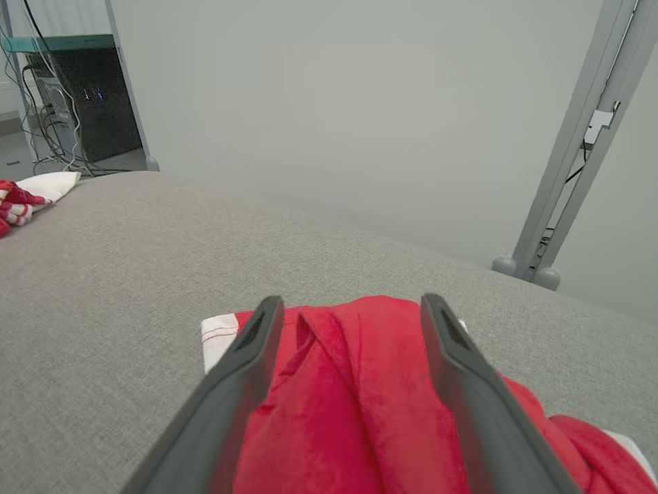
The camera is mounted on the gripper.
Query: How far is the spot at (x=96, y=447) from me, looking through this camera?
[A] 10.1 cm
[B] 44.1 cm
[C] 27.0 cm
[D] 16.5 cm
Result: D
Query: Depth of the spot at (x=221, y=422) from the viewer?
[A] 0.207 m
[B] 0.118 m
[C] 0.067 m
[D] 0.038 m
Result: C
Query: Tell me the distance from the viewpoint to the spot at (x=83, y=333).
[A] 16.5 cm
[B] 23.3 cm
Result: B
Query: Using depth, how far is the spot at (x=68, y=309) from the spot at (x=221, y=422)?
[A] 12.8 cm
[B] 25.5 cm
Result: B
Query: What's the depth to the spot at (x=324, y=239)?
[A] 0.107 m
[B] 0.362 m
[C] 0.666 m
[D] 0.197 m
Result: B
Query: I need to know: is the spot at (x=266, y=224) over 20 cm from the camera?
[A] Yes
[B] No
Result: A
